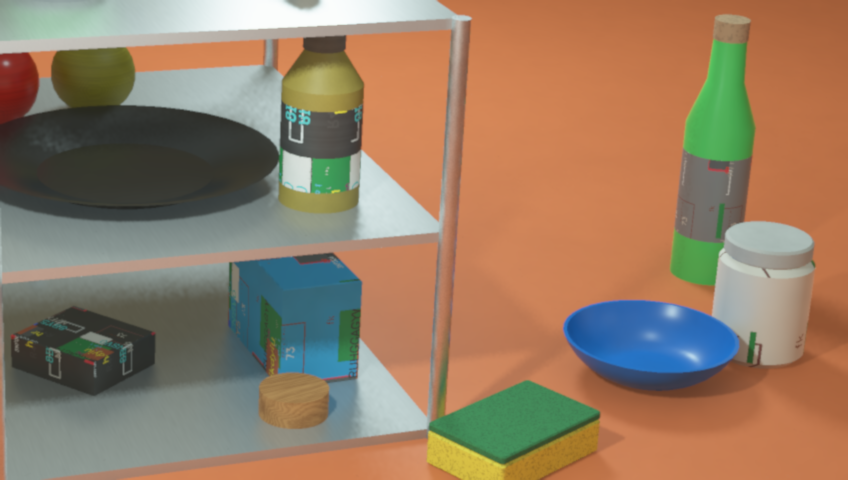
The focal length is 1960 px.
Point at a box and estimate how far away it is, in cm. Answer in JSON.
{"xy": [83, 350], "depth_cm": 143.3}
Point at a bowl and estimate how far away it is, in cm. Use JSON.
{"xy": [650, 343], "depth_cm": 156.9}
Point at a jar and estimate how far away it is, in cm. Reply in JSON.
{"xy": [765, 291], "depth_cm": 152.2}
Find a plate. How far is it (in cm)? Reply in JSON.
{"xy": [131, 156], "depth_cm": 144.9}
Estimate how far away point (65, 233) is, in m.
1.311
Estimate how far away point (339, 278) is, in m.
1.448
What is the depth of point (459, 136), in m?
1.322
